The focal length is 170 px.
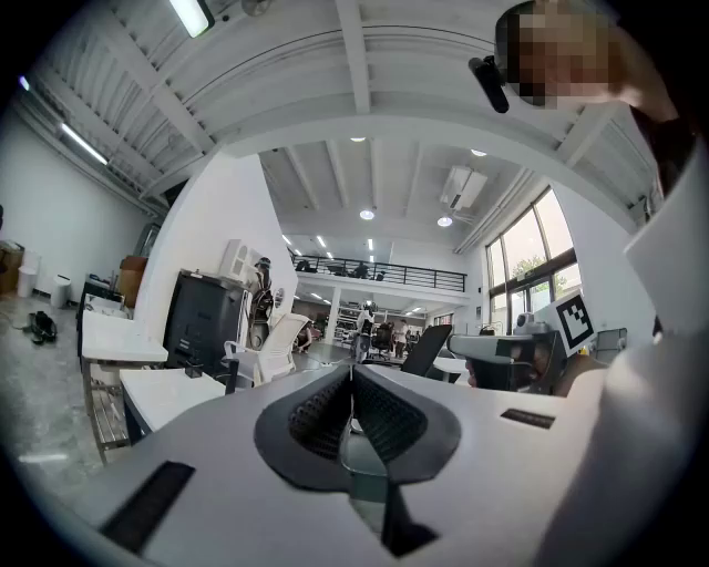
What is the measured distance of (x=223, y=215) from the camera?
2.136m

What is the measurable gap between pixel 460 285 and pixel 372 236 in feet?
13.442

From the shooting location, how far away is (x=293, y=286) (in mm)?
4881

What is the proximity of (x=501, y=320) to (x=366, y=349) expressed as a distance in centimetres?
421.6

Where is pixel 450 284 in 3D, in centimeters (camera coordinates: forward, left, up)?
(599.8, -385.6, -5.4)

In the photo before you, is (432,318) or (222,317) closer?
(222,317)

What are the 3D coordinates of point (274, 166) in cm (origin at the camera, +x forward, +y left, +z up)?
(521.2, 291.3, 437.1)

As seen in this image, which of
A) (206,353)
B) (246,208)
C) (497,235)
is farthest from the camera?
(497,235)

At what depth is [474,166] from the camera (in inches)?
144.59

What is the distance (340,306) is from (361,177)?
518.7cm

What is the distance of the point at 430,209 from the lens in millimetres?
5903

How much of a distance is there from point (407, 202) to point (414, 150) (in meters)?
2.119

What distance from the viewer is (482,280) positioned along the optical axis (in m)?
4.961

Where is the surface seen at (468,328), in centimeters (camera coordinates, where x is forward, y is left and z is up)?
(535.3, -430.0, -169.5)

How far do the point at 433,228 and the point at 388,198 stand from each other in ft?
7.526

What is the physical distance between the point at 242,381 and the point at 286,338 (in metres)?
0.652

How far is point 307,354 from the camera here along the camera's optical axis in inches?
150.46

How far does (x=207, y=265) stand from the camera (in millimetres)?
2006

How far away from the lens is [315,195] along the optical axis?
6780 millimetres

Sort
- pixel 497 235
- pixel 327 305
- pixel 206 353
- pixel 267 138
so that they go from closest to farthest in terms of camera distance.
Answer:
1. pixel 206 353
2. pixel 267 138
3. pixel 497 235
4. pixel 327 305

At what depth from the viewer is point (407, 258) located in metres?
6.621

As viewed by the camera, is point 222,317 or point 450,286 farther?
point 450,286
